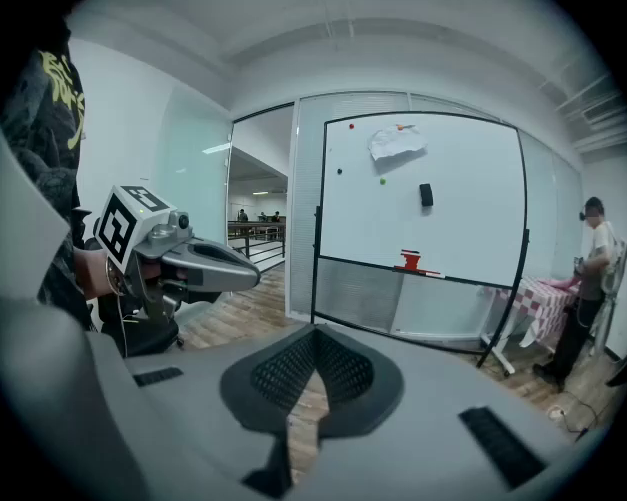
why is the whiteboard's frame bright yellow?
It isn't, the frame is black.
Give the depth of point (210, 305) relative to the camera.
1528 mm
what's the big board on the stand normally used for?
It's a whiteboard, used for writing or drawing with dry-erase markers.
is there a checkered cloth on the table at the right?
Yes, there is.
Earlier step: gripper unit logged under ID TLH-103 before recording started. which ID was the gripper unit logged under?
The gripper unit was logged under TLH-103.
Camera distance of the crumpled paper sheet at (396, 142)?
636 mm
